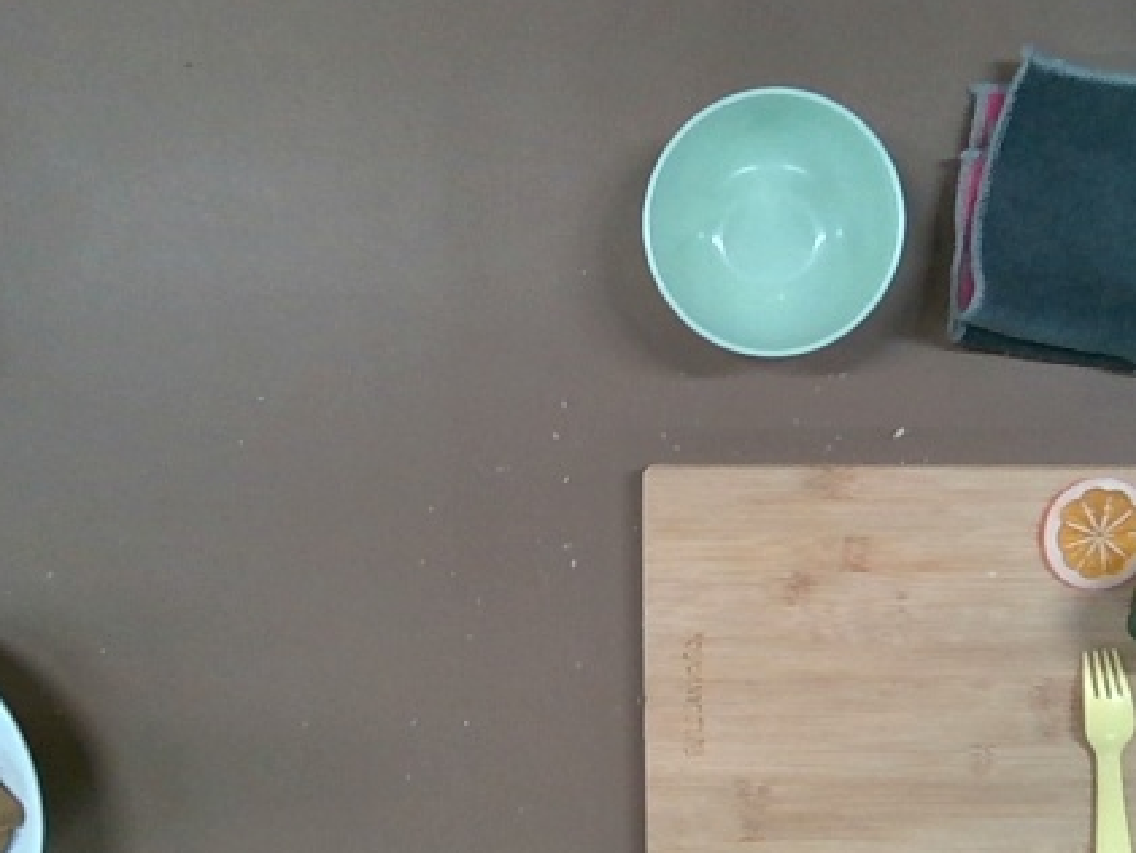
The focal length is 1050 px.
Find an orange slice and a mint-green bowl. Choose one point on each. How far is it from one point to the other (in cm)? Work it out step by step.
Orange slice: pixel (1096, 533), depth ≈ 53.0 cm
Mint-green bowl: pixel (773, 201), depth ≈ 51.2 cm
Difference in the image plane ≈ 23.3 cm
Depth difference = 53.0 - 51.2 = 1.8 cm
Total distance = √(difference in the image plane² + depth difference²) = √(23.3² + 1.8²) = 23.4 cm
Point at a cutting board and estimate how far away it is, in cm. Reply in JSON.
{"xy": [862, 635], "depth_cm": 54.6}
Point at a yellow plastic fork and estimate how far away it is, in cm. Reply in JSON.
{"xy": [1107, 708], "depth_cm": 53.7}
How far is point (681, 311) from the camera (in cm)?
49.1
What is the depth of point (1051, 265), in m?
0.504
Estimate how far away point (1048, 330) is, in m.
0.504
